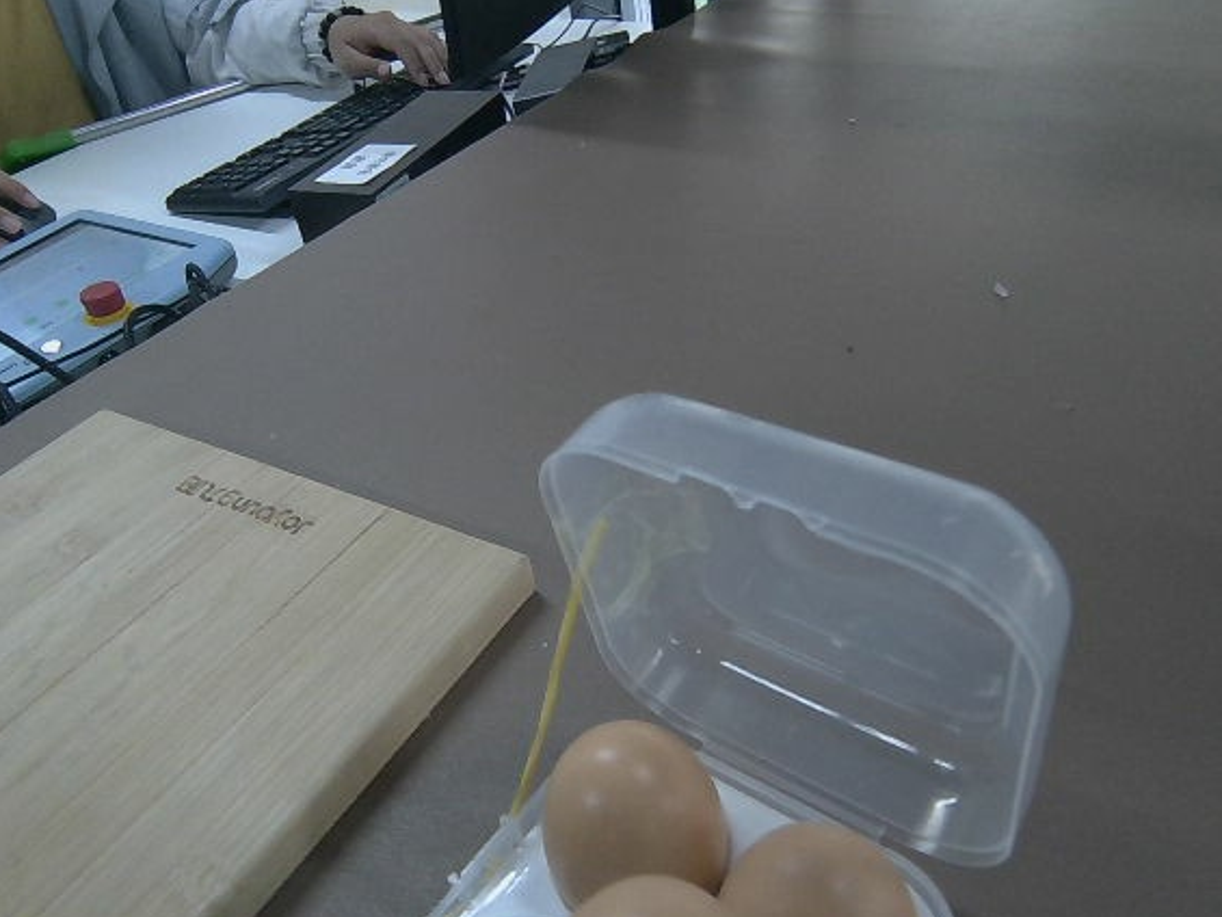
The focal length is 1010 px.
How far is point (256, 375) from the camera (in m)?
0.499
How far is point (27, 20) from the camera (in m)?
1.171
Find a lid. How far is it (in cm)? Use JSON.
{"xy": [838, 615], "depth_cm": 22.9}
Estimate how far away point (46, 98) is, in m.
1.208
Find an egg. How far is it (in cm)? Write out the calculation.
Pixel: (632, 805)
Endpoints: (543, 819), (719, 801)
Apparent size = √((719 − 543)² + (819 − 801)²) = 177 px
Physical size ≈ 4.0 cm
Distance from the camera = focal length × physical size ÷ apparent size = 1010 × 4.0 ÷ 177 = 22.8 cm
